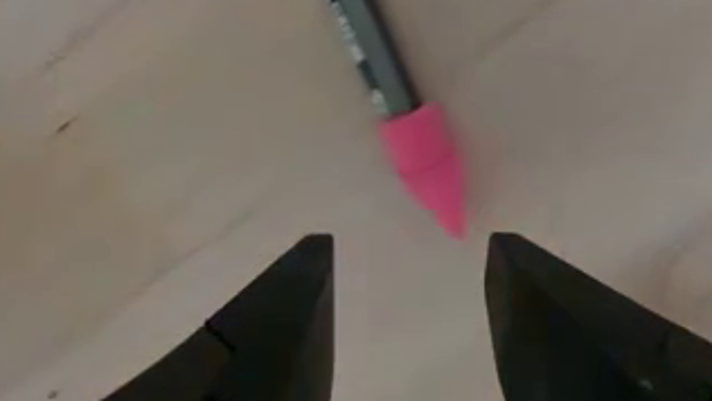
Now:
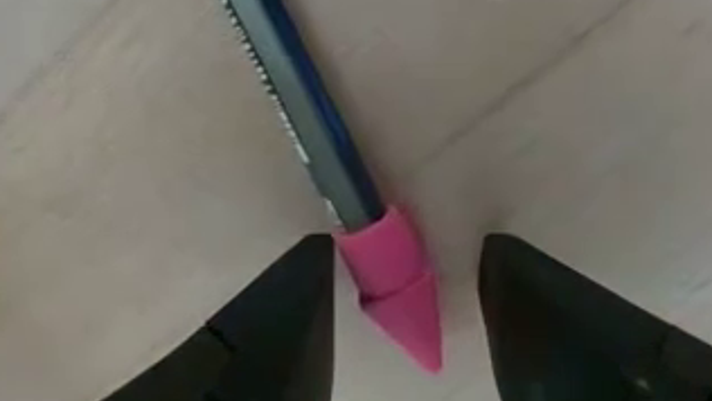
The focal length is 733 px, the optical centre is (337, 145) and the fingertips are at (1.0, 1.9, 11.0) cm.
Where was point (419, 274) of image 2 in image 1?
[448, 157]
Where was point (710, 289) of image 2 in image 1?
[691, 176]
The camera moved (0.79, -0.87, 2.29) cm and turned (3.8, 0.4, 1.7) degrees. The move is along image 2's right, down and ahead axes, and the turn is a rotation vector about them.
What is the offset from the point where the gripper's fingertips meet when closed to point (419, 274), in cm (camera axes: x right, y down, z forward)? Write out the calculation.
Match in image 1: (448, 157)
Lens distortion: small
With the camera's turn undone = (448, 157) rotated by (-3.8, -0.4, -1.7) degrees = (444, 202)
Parallax in y = 202 - 274 = -72 px
Pixels from centre = 202 - 145 = 57 px
Depth = (focal length × move down - pixels from centre × move ahead) / parallax = (733 × (-0.87) - 57 × 2.29) / (-72) = (-637.71 - 130.53) / (-72) = -768.24 / (-72) = 10.7 cm
Right of the camera = (x - centre x) × depth / focal length = (419 - 337) × 10.7 / 733 = 1.2 cm
Down from the camera = (y - centre y) × depth / focal length = (274 - 145) × 10.7 / 733 = 1.9 cm
From the fingertips = (right, down, depth) - fingertips = (1.2, 1.9, 10.7) - (1.0, 1.9, 11.0) = (0.2, 0.0, -0.3) cm
Between the fingers? yes
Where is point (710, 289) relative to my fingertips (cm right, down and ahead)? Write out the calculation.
Match in image 1: (691, 176)
Lens distortion: small
With the camera's turn undone = (691, 176) rotated by (-3.8, -0.4, -1.7) degrees = (688, 214)
Parallax in y = 214 - 289 = -75 px
Pixels from centre = 214 - 145 = 69 px
Depth = (focal length × move down - pixels from centre × move ahead) / parallax = (733 × (-0.87) - 69 × 2.29) / (-75) = (-637.71 - 158.01) / (-75) = -795.72 / (-75) = 10.6 cm
Right of the camera = (x - centre x) × depth / focal length = (710 - 337) × 10.6 / 733 = 5.4 cm
Down from the camera = (y - centre y) × depth / focal length = (289 - 145) × 10.6 / 733 = 2.1 cm
From the fingertips = (right, down, depth) - fingertips = (5.4, 2.1, 10.6) - (1.0, 1.9, 11.0) = (4.4, 0.2, -0.4) cm
Between the fingers? maybe
